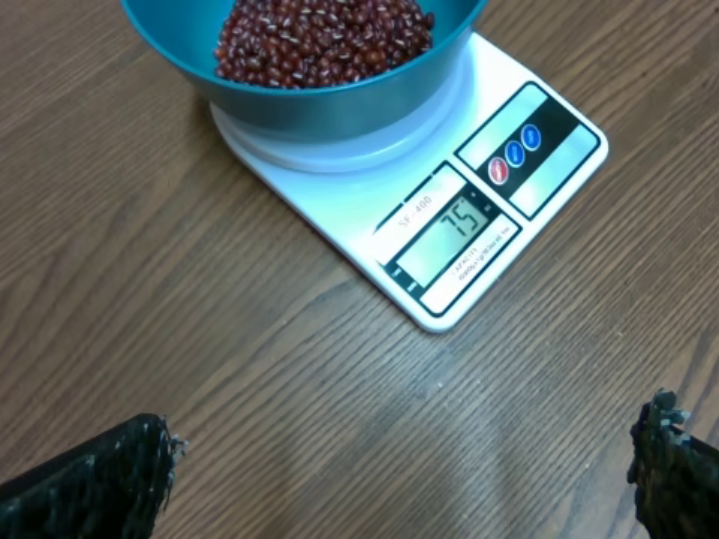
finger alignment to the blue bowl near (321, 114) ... Left: 0.04m, up: 0.04m
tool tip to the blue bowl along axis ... 0.14m
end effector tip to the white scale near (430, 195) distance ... 0.18m
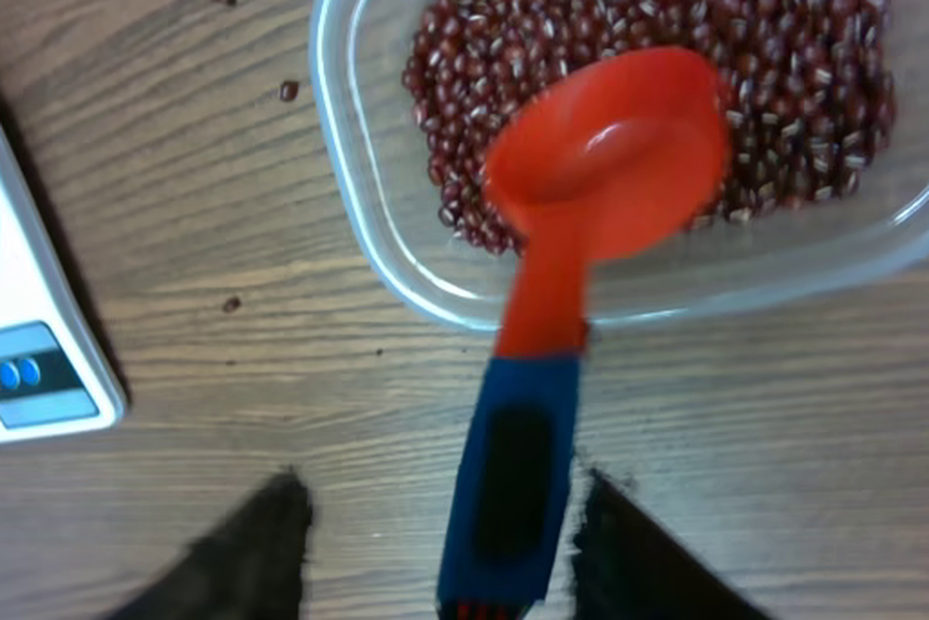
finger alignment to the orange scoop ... Right: 0.04m, up: 0.04m
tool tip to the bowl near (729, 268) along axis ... 0.08m
